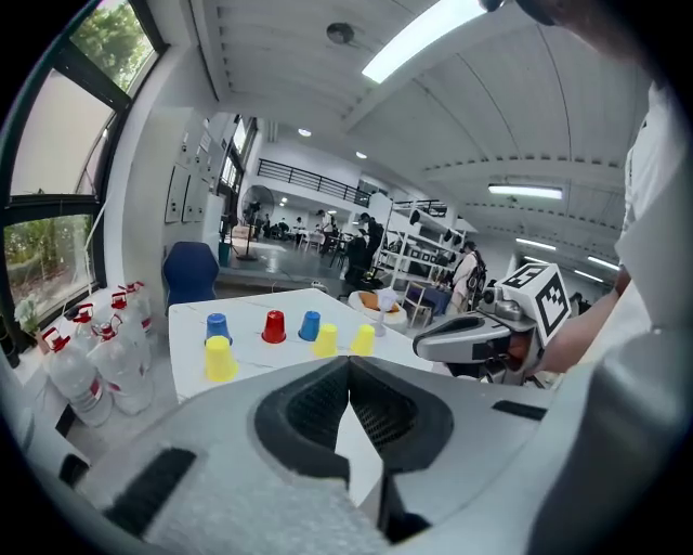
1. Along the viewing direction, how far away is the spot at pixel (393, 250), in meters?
Close to 2.939 meters.
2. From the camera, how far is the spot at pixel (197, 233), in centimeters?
Around 140.0 centimeters.
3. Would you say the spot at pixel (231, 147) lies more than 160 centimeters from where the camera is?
yes
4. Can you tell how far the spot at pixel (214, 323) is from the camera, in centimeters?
I'd estimate 31.7 centimeters.
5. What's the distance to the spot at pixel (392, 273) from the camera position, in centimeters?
It's roughly 290.7 centimeters from the lens.
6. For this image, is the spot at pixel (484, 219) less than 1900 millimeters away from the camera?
no
